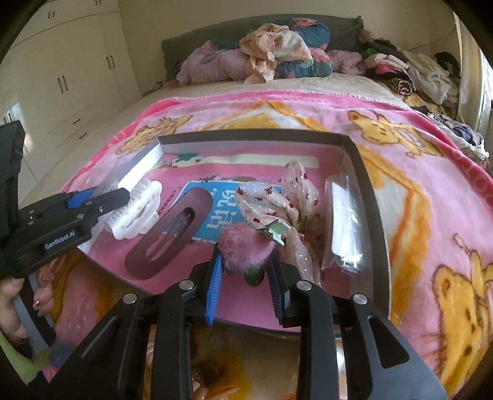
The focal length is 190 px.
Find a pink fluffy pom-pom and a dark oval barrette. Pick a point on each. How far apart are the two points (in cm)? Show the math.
Pink fluffy pom-pom: pixel (243, 246), depth ≈ 10.4 cm
Dark oval barrette: pixel (168, 234), depth ≈ 15.8 cm
Difference in the image plane ≈ 6.8 cm
Depth difference = 15.8 - 10.4 = 5.4 cm
Distance = sqrt(difference in the image plane^2 + depth difference^2) = sqrt(6.8^2 + 5.4^2) = 8.7 cm
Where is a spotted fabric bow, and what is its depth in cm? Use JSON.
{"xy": [277, 203], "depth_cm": 12.6}
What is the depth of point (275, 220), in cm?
11.5
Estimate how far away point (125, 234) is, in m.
0.159
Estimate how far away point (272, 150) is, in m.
0.252
